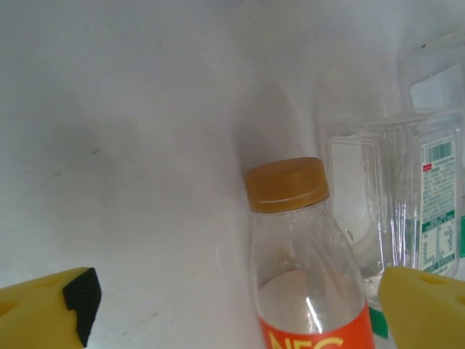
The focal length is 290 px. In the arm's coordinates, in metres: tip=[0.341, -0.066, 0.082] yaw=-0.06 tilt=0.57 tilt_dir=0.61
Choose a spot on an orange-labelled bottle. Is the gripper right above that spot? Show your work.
Orange-labelled bottle: pixel (309, 283)
Where the gripper would land: (182, 229)
Error right in the picture ≈ 0.047 m
Error up in the picture ≈ -0.021 m
Picture right, in the arm's axes = (cos(yaw), sin(yaw)) = (cos(-0.06), sin(-0.06)) = (0.998, -0.060)
Picture up, in the arm's axes = (-sin(yaw), cos(yaw)) = (0.060, 0.998)
Move = error right * picture right + error up * picture up = 0.047 * (0.998, -0.060) + (-0.021) * (0.060, 0.998) = (0.046, -0.024) m
New position = tip + move = (0.341, -0.066) + (0.046, -0.024) = (0.387, -0.090) m
Length of the move = sqrt(0.046^2 + (-0.024)^2) = 0.052 m
Lined up (within 0.02 m)? 0.052 >= 0.02, so no
